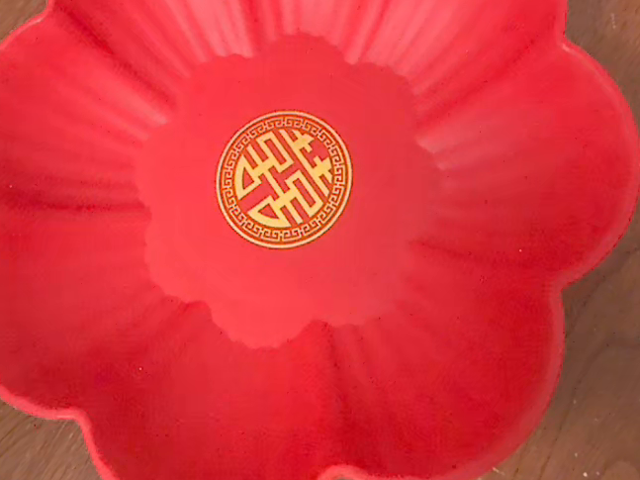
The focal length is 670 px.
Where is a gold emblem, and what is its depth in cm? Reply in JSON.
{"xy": [285, 174], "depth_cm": 29.7}
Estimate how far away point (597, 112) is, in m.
0.233
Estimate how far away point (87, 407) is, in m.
0.233
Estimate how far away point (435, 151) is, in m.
0.286
